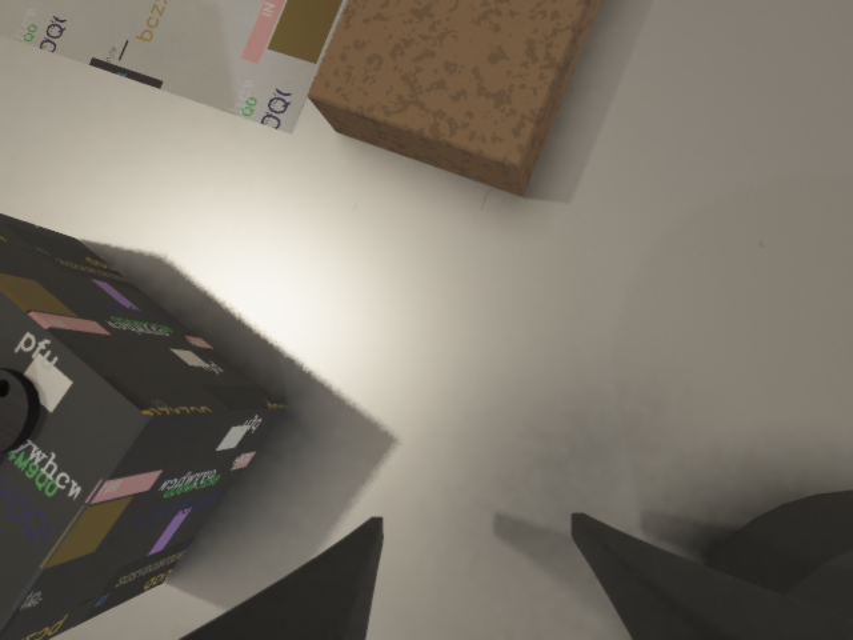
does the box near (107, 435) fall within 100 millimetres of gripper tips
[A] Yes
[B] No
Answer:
[A]
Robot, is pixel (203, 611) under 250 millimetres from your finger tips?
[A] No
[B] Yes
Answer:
[B]
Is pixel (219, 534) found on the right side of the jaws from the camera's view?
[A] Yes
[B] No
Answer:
[B]
